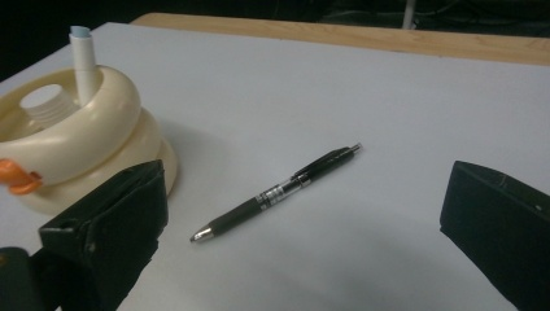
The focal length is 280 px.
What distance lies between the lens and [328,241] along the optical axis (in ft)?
0.617

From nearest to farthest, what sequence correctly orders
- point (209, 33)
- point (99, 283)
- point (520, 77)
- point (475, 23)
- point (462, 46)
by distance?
point (99, 283), point (520, 77), point (462, 46), point (209, 33), point (475, 23)

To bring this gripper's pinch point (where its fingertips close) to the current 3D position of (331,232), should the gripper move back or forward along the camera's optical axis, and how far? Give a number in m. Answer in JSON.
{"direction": "forward", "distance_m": 0.080}

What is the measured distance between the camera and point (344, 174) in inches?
8.75

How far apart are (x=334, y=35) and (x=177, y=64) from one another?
0.232 m

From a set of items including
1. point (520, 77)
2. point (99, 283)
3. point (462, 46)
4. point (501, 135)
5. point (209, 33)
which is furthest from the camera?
point (209, 33)

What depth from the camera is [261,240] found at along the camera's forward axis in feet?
0.644

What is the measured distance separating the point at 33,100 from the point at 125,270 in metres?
0.177

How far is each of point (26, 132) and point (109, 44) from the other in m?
0.355

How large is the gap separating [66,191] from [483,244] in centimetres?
20.6

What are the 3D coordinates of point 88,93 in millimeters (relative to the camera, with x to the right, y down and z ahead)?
(-126, -42, 190)

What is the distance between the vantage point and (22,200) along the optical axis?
17.3 cm

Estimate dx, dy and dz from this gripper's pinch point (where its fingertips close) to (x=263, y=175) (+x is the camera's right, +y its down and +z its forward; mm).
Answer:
(-18, 10, 122)

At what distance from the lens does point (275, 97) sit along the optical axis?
0.997 feet

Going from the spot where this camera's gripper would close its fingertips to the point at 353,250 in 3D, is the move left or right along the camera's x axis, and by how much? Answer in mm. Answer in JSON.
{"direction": "right", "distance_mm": 42}

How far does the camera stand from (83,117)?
0.160m

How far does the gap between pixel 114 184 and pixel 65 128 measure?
119 mm

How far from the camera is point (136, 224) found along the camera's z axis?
0.220ft

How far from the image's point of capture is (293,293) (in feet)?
0.558

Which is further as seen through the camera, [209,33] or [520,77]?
[209,33]

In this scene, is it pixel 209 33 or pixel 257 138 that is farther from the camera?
pixel 209 33

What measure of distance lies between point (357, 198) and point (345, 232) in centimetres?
2.9

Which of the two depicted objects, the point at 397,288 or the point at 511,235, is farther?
the point at 397,288

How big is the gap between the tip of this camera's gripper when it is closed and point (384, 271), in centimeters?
10.3

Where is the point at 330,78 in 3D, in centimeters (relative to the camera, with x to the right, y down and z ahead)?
(6.2, -8.5, 31.3)

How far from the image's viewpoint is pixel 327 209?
204mm

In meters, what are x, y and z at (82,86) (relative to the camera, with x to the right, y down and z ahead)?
(-0.129, -0.047, 0.188)
